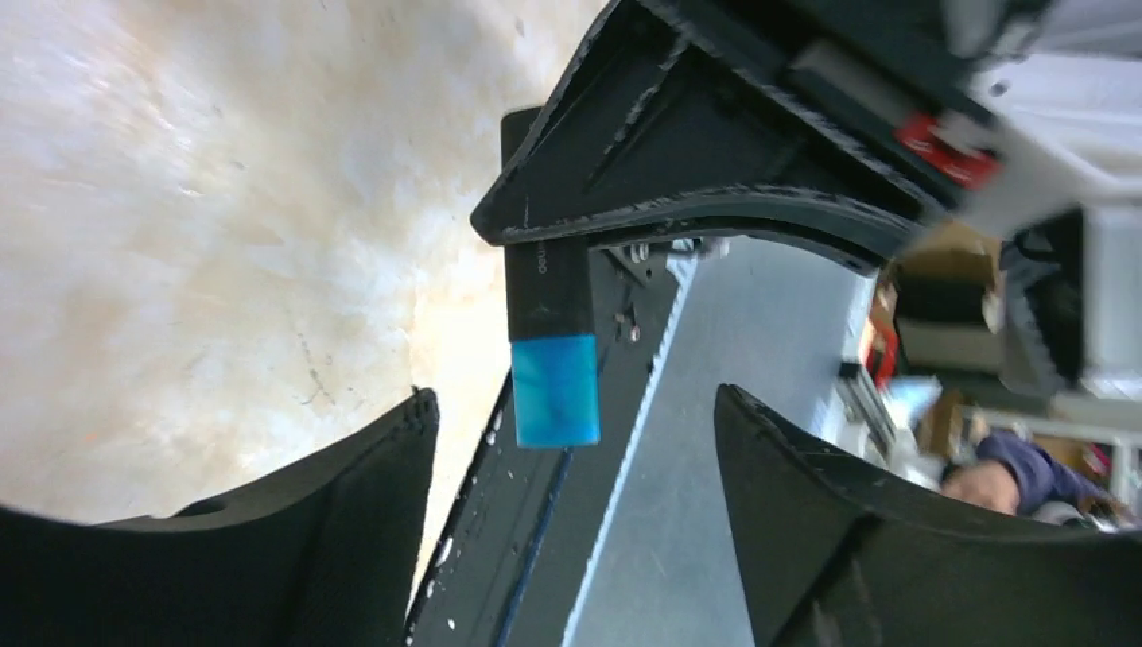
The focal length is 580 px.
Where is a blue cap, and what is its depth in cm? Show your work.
Location: (552, 360)
Edges: (552, 338), (560, 447)
Span in pixels = √((560 - 552)² + (447 - 338)²) = 109 px
Physical span ≈ 3.3 cm
Depth = focal length × physical span / span in pixels = 580 × 3.3 / 109 = 17.6 cm
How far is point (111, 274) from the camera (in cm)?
17.6
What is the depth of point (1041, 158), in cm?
12.4
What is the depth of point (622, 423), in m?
0.386
